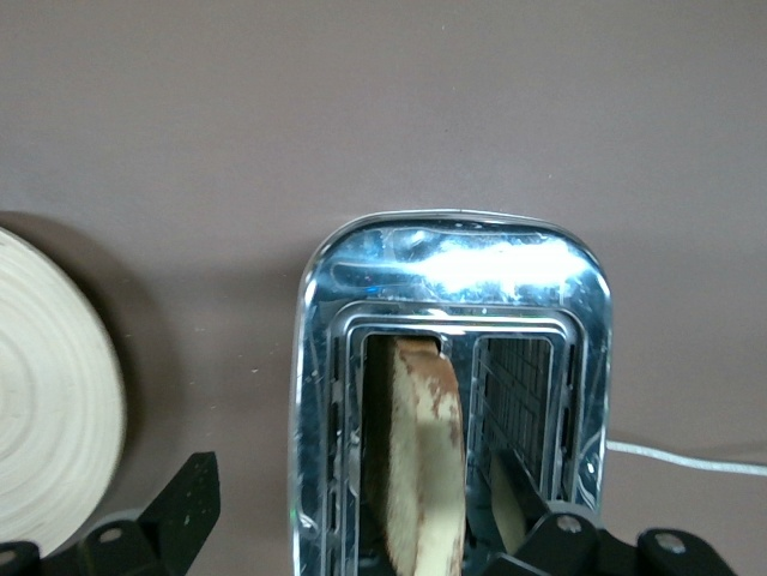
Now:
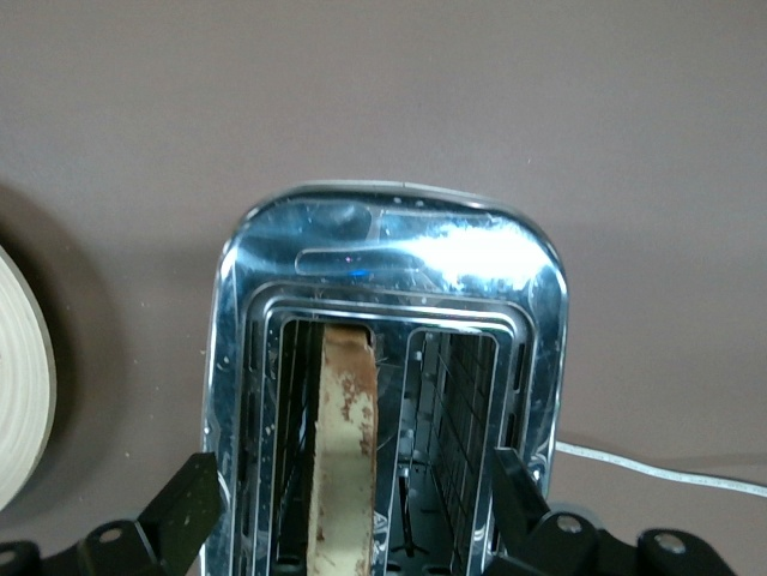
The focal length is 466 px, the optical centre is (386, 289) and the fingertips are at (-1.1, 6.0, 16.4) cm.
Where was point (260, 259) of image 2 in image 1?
[342, 283]
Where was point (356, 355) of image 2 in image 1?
[435, 362]
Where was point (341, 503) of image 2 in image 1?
[438, 489]
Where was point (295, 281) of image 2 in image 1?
[372, 300]
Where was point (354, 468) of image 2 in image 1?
[447, 458]
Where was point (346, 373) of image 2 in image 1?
[431, 378]
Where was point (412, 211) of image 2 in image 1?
[472, 233]
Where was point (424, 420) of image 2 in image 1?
[472, 421]
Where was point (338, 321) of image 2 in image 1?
[410, 333]
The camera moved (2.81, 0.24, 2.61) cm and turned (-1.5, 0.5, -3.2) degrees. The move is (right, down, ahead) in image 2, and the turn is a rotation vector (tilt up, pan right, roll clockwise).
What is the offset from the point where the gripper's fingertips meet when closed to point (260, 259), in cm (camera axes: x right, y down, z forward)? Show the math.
In image 1: (342, 283)
Lens distortion: small
Without the rotation = (342, 283) rotated by (1.5, -0.5, 3.2) degrees = (339, 268)
Shift in x = 339 - 260 = 79 px
Pixels from centre = 339 - 386 = -47 px
Depth = (focal length × move right - pixels from centre × move ahead) / shift = (466 × 2.81 - (-47) × 2.61) / 79 = (1309.46 - (-122.67)) / 79 = 1432.13 / 79 = 18.1 cm
Right of the camera = (x - centre x) × depth / focal length = (260 - 386) × 18.1 / 466 = -4.9 cm
Down from the camera = (y - centre y) × depth / focal length = (259 - 289) × 18.1 / 466 = -1.2 cm
From the fingertips = (right, down, depth) - fingertips = (-4.9, -1.2, 18.1) - (-1.1, 6.0, 16.4) = (-3.8, -7.2, 1.7) cm
Between the fingers? no
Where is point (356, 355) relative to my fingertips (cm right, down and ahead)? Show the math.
In image 1: (435, 362)
Lens distortion: small
Without the rotation = (435, 362) rotated by (1.5, -0.5, 3.2) degrees = (427, 352)
Shift in x = 427 - 356 = 71 px
Pixels from centre = 427 - 386 = 41 px
Depth = (focal length × move right - pixels from centre × move ahead) / shift = (466 × 2.81 - 41 × 2.61) / 71 = (1309.46 - 107.01) / 71 = 1202.45 / 71 = 16.9 cm
Right of the camera = (x - centre x) × depth / focal length = (356 - 386) × 16.9 / 466 = -1.1 cm
Down from the camera = (y - centre y) × depth / focal length = (355 - 289) × 16.9 / 466 = 2.4 cm
From the fingertips = (right, down, depth) - fingertips = (-1.1, 2.4, 16.9) - (-1.1, 6.0, 16.4) = (0.0, -3.6, 0.5) cm
Between the fingers? no
